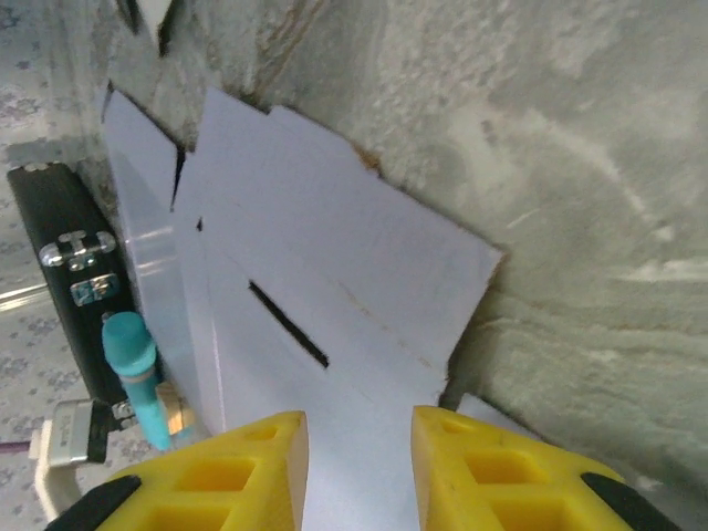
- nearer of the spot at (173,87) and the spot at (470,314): The spot at (470,314)
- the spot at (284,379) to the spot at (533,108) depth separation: 123 millimeters
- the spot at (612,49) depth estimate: 63 millimeters
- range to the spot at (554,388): 88 millimeters
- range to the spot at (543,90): 72 millimeters
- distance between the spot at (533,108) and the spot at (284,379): 159 millimeters
